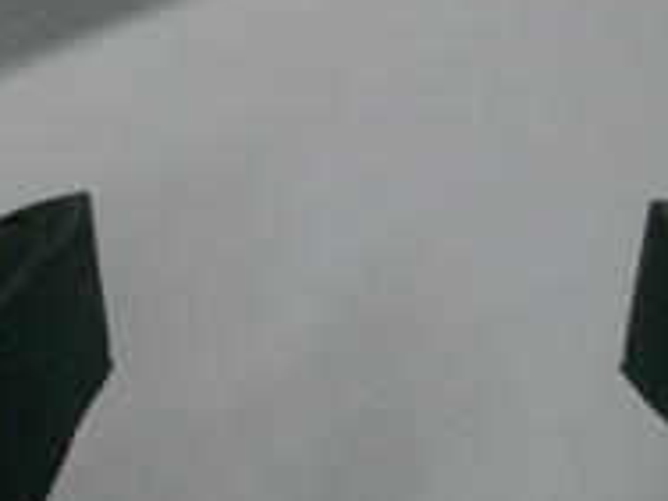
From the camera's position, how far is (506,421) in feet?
0.59

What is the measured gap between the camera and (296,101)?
0.23 m

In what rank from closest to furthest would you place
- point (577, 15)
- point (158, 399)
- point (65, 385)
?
point (65, 385)
point (158, 399)
point (577, 15)

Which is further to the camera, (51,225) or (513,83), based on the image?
(513,83)

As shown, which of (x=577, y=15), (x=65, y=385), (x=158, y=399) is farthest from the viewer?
(x=577, y=15)

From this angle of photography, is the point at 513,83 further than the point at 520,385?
Yes

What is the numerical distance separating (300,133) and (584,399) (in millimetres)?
105

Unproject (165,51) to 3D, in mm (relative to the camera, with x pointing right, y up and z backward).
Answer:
(-51, 60, -233)

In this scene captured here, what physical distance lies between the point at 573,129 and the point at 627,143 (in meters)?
0.02

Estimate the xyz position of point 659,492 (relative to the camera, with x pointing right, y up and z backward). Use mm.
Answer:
(74, -55, -175)

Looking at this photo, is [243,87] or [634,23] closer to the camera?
[243,87]

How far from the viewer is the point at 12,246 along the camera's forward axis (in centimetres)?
9.0

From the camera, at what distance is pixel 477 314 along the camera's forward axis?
0.19 meters

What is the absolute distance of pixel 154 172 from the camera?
20.7 cm

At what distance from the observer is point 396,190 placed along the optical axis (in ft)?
0.70

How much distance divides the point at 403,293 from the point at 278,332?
0.110ft

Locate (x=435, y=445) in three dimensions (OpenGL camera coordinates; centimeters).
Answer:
(2.3, -4.4, -17.3)

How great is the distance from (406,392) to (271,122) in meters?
0.09

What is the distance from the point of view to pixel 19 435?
0.266 ft

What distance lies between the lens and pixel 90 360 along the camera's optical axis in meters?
0.10

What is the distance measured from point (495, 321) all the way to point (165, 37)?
131mm

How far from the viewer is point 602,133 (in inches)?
9.35
